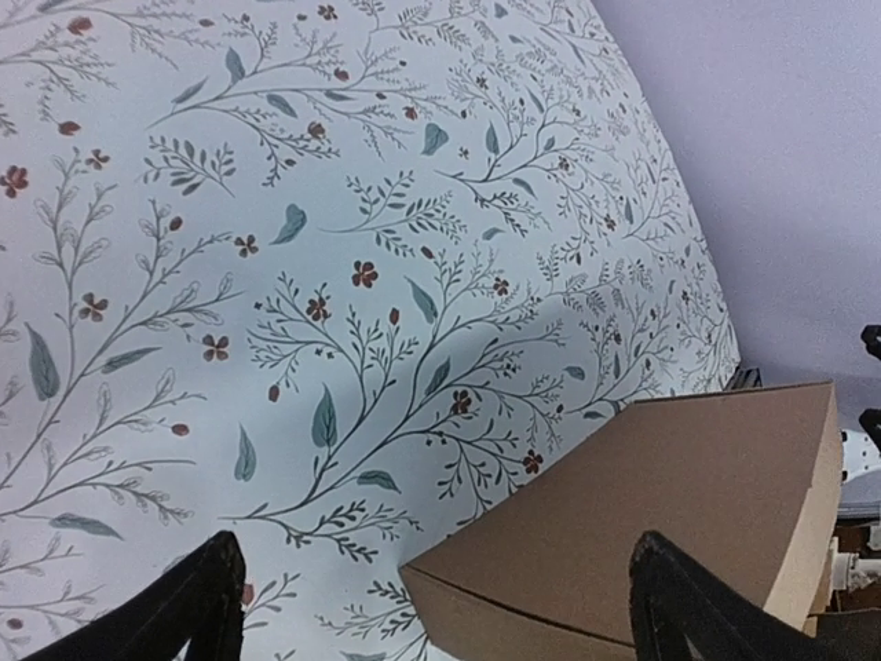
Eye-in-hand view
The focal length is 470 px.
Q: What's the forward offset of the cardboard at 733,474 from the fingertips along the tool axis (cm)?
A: 9.3
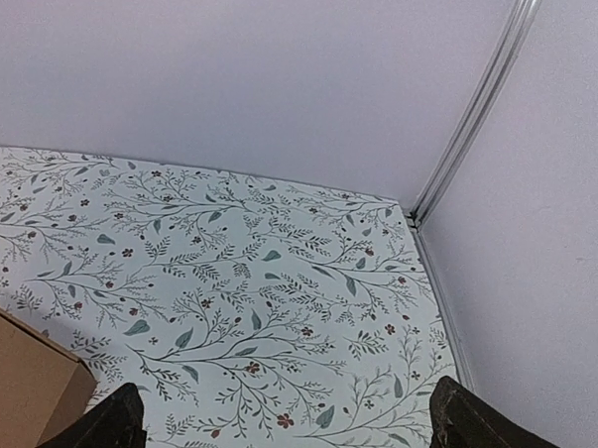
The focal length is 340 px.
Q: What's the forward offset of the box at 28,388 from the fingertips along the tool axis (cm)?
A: 9.2
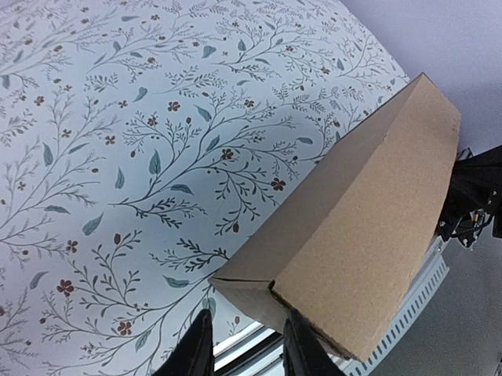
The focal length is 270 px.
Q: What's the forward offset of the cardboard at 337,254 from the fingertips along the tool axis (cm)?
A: 3.0
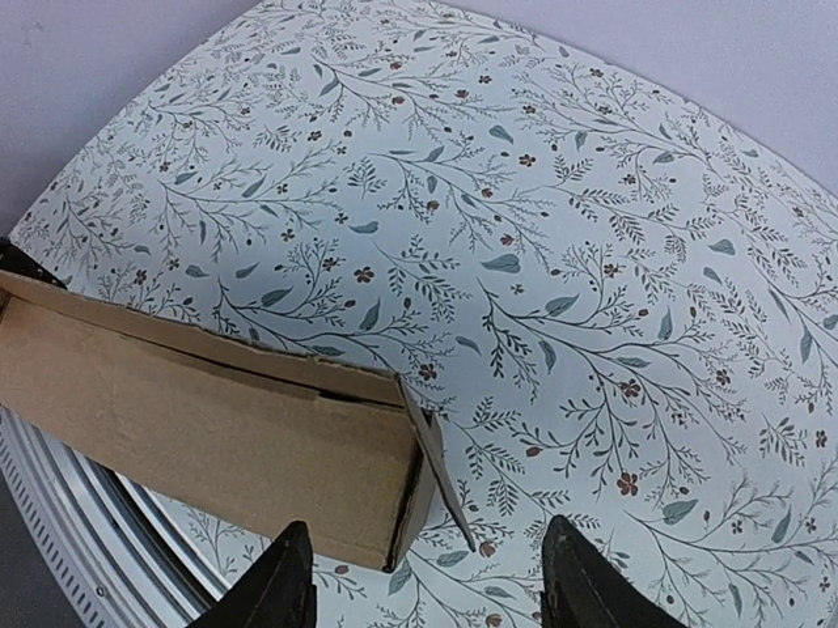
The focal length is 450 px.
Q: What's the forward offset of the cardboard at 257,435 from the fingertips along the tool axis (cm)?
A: 6.1
